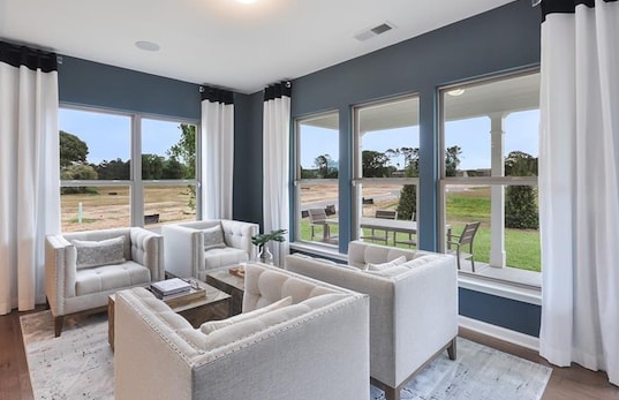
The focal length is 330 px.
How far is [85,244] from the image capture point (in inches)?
126

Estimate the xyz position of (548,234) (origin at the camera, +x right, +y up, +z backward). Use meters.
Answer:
(1.76, -0.25, -2.54)

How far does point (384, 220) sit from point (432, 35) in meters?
1.99

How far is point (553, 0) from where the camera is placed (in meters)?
2.43

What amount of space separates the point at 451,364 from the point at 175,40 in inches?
148

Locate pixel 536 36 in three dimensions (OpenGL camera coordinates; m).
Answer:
(1.77, 1.28, -2.65)

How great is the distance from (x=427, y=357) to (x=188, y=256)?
2682 millimetres

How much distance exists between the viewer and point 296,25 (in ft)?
9.95

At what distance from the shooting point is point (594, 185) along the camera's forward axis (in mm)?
2370

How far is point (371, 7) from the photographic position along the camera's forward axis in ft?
9.00

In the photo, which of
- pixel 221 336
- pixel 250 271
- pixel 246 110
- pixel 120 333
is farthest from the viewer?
pixel 246 110

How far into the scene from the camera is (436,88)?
3269mm

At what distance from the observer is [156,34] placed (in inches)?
124

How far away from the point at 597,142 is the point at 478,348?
1.72 metres

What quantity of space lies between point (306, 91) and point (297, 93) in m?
0.16

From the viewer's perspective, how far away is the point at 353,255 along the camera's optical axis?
2.80 metres

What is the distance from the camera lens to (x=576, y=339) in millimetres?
2472

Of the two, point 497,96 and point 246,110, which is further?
point 246,110

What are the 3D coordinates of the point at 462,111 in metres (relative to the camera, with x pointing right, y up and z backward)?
(1.48, 0.86, -3.26)

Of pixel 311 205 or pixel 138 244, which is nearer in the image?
pixel 138 244

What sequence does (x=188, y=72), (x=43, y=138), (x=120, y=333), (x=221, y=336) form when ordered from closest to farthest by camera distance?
1. (x=221, y=336)
2. (x=120, y=333)
3. (x=43, y=138)
4. (x=188, y=72)

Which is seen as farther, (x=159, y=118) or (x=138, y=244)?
(x=159, y=118)

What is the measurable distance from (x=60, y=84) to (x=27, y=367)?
2.91 meters
